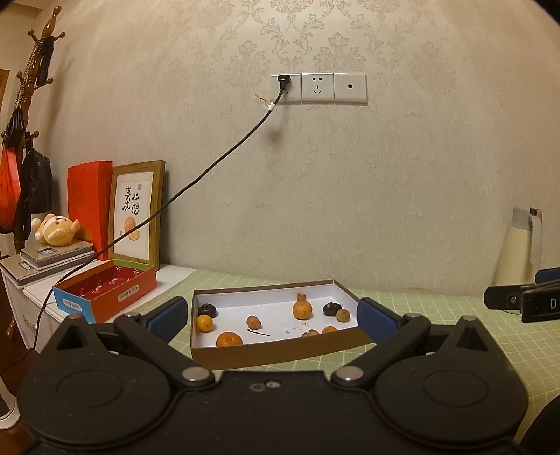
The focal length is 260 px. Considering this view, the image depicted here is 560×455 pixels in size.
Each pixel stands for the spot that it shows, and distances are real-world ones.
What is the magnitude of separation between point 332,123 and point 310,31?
306 millimetres

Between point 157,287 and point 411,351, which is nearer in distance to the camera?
point 411,351

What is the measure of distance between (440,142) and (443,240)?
264 millimetres

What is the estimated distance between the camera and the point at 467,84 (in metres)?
0.483

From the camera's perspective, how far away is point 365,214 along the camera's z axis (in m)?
0.651

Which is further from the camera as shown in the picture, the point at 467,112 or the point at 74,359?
the point at 467,112

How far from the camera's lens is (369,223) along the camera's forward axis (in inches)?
25.71

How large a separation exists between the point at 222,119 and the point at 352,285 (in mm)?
607

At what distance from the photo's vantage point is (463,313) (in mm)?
493

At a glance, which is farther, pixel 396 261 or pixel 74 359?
pixel 396 261

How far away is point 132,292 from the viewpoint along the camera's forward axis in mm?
544

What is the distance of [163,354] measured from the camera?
0.067 meters

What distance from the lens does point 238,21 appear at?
61.9cm

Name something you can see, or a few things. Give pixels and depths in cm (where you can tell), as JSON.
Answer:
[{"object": "wall socket", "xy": [317, 86], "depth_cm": 60.6}, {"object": "red bag", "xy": [89, 207], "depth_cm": 79.9}, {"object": "open orange box", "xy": [105, 293]}, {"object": "stemmed orange", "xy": [302, 308], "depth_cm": 51.4}, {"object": "larger orange", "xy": [229, 338], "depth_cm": 38.9}, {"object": "brown nub", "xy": [253, 322], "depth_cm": 47.5}]

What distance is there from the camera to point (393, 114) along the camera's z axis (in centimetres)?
57.4

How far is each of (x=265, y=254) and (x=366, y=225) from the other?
0.295 metres

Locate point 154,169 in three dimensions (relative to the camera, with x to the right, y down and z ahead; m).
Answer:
(-0.380, -0.214, 0.745)

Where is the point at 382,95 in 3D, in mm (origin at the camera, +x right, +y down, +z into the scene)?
(283, -373, 570)
